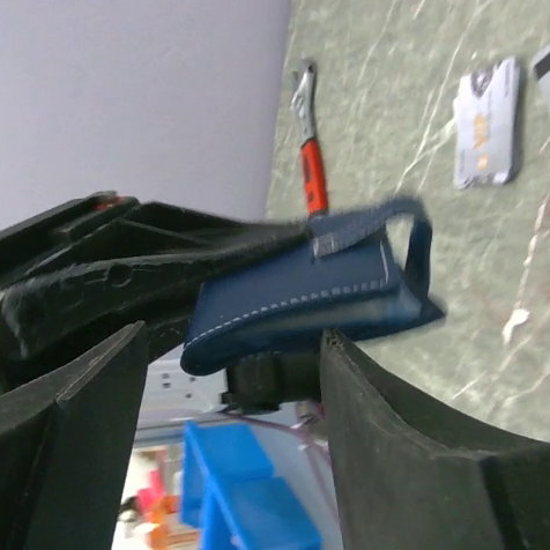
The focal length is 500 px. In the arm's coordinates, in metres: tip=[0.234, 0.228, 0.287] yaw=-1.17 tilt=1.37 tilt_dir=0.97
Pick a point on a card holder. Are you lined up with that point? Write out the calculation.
Card holder: pixel (334, 284)
Spot straight below the gripper: (387, 331)
Offset right in the picture ≈ -0.008 m
Offset up in the picture ≈ 0.017 m
Picture right, in the arm's axes = (cos(yaw), sin(yaw)) = (cos(-1.17), sin(-1.17)) = (0.390, -0.921)
Picture up, in the arm's axes = (-sin(yaw), cos(yaw)) = (0.921, 0.390)
Move = offset right × picture right + offset up × picture up = -0.008 × (0.390, -0.921) + 0.017 × (0.921, 0.390) = (0.013, 0.014) m
Target = tip + move = (0.234, 0.228) + (0.013, 0.014) = (0.247, 0.242) m
Distance to move = √(0.013² + 0.014²) = 0.019 m
Lined up (within 0.02 m)? 0.019 < 0.02, so yes
